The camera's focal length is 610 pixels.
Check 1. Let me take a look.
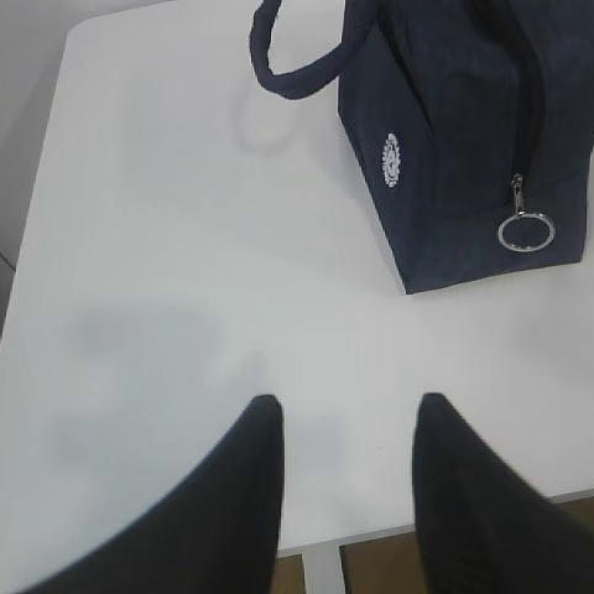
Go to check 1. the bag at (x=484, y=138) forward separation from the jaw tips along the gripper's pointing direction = 0.222 m
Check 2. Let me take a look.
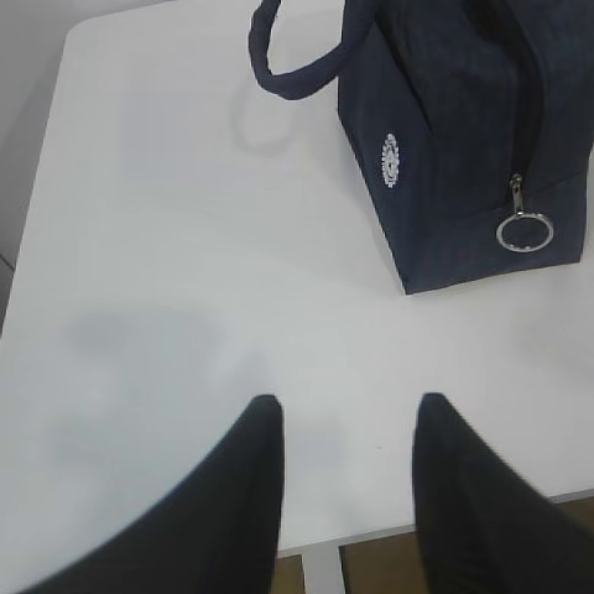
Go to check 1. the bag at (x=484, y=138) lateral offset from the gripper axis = Right: 0.073 m
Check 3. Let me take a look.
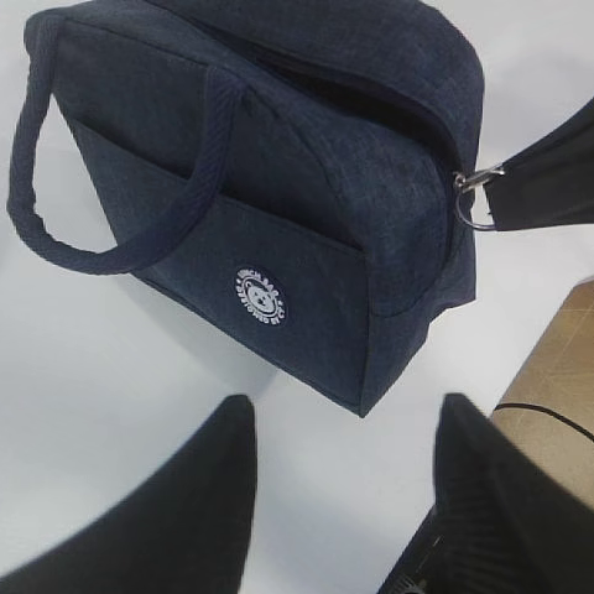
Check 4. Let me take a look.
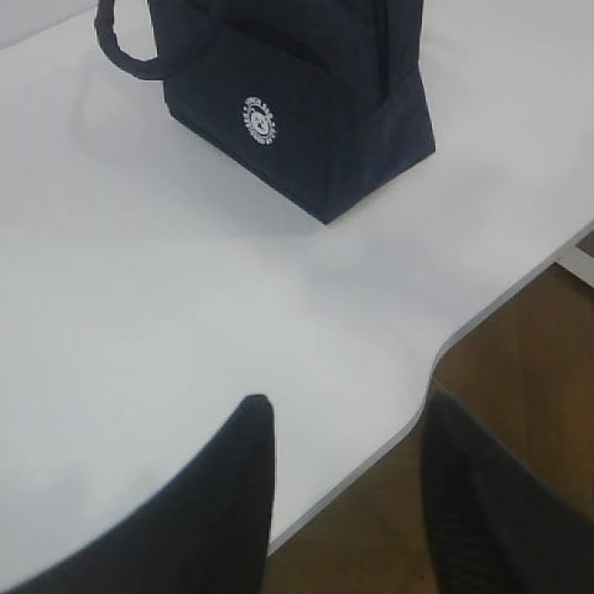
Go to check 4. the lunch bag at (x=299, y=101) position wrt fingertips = Left: 0.028 m, up: 0.040 m, forward: 0.313 m
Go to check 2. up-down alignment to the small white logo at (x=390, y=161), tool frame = Up: 0.001 m
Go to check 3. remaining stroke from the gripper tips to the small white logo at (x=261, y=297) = 0.163 m
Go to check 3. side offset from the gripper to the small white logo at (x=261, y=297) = Left: 0.038 m
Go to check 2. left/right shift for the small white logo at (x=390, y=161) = Right: 0.032 m
